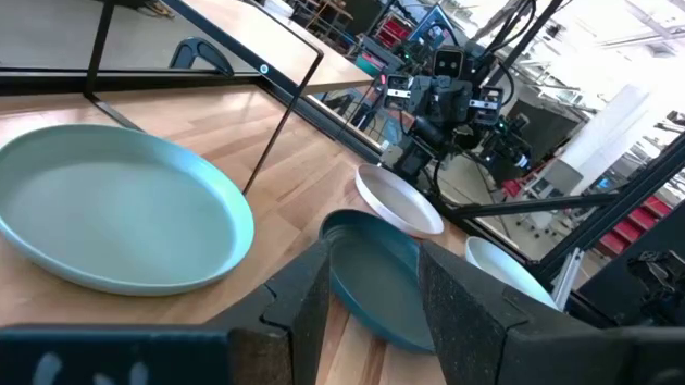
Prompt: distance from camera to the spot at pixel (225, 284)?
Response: 28.7 centimetres

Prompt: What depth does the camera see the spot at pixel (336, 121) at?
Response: 79.5 centimetres

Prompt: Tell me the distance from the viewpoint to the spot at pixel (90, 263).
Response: 23.7 centimetres

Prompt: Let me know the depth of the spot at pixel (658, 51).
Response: 409.2 centimetres

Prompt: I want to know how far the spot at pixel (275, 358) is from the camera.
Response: 4.7 centimetres

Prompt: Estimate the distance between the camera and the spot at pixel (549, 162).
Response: 466.7 centimetres

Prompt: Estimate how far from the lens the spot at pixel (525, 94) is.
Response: 479.7 centimetres

